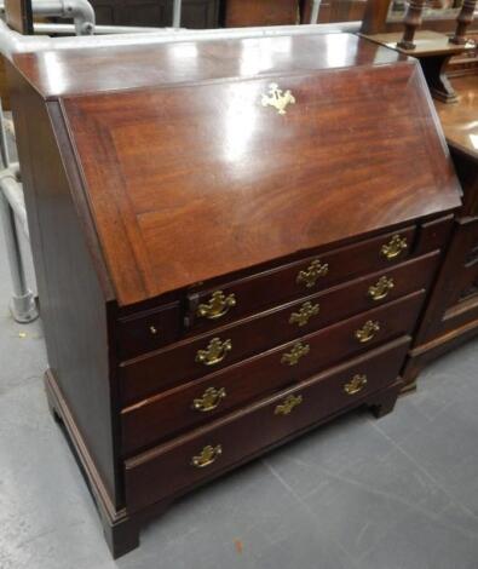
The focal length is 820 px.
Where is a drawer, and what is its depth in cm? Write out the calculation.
Pixel: (284, 322)
Edges: (125, 375), (437, 262)
Span in the image = sqrt((437 - 125)^2 + (375 - 262)^2) = 332 px
Actual span: about 76.5 cm
Distance from the camera = focal length * actual span / span in the image = 820 * 76.5 / 332 = 188.9 cm
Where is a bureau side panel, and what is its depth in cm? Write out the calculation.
Pixel: (68, 279)
Edges: (13, 72), (111, 500)
Span in the image = sqrt((111 - 13)^2 + (500 - 72)^2) = 439 px
Actual span: about 94.0 cm
Distance from the camera = focal length * actual span / span in the image = 820 * 94.0 / 439 = 175.6 cm
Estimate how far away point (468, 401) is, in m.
2.599
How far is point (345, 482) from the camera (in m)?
2.285
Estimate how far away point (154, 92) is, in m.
1.659
